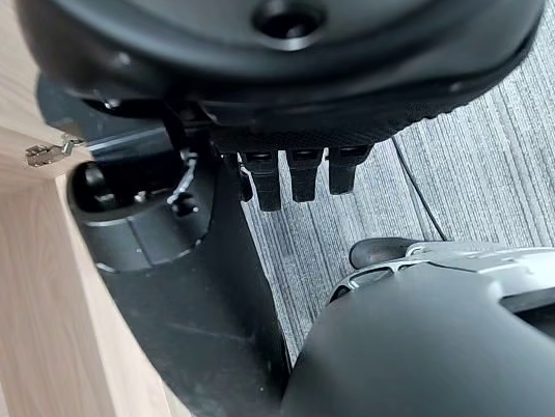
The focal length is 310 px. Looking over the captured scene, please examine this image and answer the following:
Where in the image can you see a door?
(3, 312)

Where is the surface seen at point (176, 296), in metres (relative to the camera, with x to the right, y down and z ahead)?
(-0.022, 0.019, 0.067)

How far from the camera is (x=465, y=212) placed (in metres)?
0.489

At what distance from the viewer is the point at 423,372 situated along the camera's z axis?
7.4cm

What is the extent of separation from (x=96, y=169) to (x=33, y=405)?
0.496 m

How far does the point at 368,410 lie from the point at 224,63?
80 millimetres

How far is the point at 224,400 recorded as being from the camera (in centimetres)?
9.1

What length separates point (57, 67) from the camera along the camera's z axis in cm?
4.8

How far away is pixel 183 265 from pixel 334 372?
5.7cm

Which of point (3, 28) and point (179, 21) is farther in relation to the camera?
point (3, 28)

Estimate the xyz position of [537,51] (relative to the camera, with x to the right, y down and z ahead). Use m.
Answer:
(0.396, -0.238, 0.493)

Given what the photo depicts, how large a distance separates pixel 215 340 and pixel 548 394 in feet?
0.235

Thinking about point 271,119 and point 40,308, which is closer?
point 271,119

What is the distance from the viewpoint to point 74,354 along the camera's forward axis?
366 mm

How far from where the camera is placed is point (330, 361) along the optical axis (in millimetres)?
93

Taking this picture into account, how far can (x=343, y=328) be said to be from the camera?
105 mm

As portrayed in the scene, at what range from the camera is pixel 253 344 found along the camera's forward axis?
8.2 cm

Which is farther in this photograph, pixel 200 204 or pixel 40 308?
pixel 40 308
